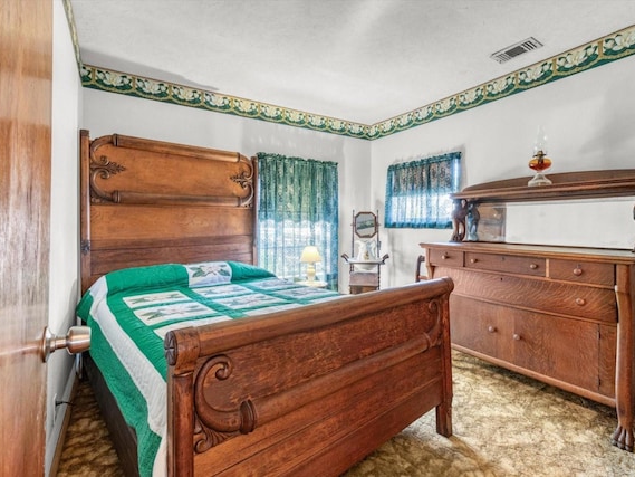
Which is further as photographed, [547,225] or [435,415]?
[547,225]

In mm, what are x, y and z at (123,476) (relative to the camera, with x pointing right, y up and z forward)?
(-930, -1141, 1745)

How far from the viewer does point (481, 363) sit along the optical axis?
118 inches

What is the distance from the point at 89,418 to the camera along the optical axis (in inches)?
89.7

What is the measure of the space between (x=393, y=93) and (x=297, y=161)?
1.29m

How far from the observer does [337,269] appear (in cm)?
450

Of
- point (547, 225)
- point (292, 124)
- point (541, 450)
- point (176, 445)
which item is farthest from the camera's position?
point (292, 124)

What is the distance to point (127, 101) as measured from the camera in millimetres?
3257

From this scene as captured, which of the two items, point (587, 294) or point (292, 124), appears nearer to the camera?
point (587, 294)

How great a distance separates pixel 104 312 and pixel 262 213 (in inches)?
75.8

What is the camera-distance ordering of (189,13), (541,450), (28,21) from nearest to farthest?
(28,21) → (541,450) → (189,13)

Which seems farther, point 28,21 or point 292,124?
point 292,124

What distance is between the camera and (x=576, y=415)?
2.19 meters

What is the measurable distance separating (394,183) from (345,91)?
4.40 ft

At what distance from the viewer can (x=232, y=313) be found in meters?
2.04

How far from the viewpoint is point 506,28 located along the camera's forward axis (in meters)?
2.35

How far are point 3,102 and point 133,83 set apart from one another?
3.31 m

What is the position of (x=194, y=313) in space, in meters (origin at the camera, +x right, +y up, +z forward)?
(-0.69, -0.42, 2.05)

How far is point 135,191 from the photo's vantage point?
309 cm

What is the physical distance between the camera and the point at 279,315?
128 cm

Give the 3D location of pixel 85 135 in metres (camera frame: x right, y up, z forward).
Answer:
(-1.80, 0.80, 2.84)

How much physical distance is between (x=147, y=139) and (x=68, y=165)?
98 cm

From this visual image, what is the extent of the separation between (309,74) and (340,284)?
99.8 inches
